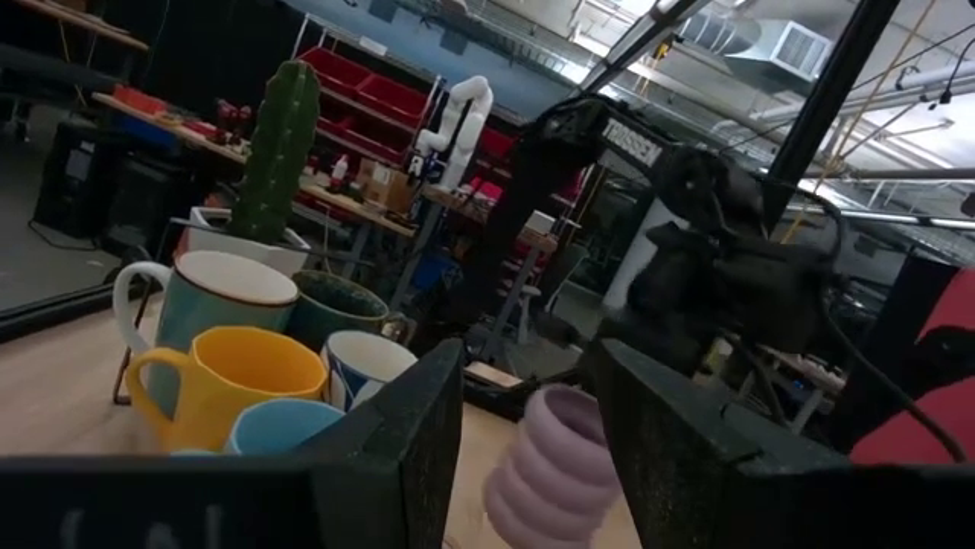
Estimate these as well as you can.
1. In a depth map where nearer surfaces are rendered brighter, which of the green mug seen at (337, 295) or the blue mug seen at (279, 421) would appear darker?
the green mug
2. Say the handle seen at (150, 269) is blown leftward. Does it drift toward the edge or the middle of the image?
the edge
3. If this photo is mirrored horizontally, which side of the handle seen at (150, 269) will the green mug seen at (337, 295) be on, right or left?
left
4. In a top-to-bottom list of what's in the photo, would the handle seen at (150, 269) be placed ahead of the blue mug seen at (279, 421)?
yes
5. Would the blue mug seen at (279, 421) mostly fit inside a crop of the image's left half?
yes
